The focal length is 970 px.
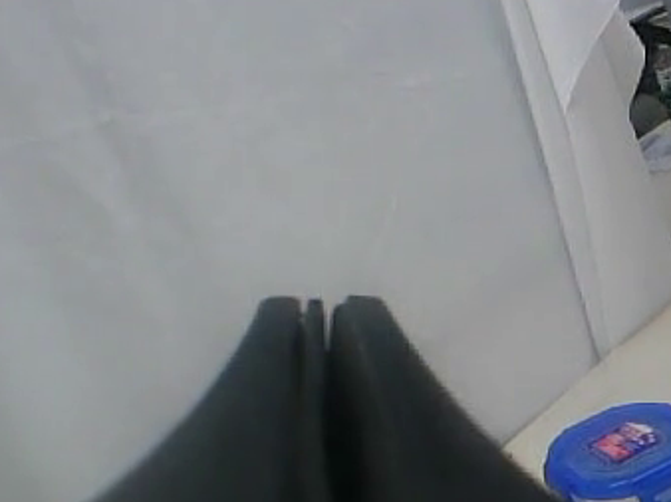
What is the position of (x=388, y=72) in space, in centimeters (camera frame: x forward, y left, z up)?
(94.7, -5.2, 17.5)

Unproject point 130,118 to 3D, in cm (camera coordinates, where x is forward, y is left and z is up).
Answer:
(78.2, 16.6, 10.7)

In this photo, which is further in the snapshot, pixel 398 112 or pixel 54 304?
pixel 398 112

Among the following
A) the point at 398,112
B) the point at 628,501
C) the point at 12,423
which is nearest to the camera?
the point at 628,501

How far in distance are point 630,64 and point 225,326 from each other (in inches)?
24.38

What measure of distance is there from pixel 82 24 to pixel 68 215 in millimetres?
152

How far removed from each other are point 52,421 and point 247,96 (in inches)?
12.26

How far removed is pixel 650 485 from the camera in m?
0.515

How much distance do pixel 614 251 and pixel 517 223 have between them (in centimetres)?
15.0

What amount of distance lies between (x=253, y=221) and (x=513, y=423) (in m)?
0.361

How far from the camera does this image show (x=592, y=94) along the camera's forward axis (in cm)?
111.9

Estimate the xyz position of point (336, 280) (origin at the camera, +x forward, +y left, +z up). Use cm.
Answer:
(90.2, -0.1, -2.7)

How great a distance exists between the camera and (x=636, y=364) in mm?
1057

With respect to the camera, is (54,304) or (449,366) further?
(449,366)

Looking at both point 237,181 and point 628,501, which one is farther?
point 237,181

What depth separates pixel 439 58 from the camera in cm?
98.6

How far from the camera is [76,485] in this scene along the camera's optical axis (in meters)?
0.745

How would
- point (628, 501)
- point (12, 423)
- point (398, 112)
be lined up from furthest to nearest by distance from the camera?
1. point (398, 112)
2. point (12, 423)
3. point (628, 501)

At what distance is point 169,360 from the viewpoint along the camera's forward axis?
2.610 feet

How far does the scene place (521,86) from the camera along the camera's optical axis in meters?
1.052

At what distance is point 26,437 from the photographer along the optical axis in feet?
2.380

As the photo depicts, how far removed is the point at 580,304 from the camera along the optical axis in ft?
3.578

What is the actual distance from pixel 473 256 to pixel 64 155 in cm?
44.3
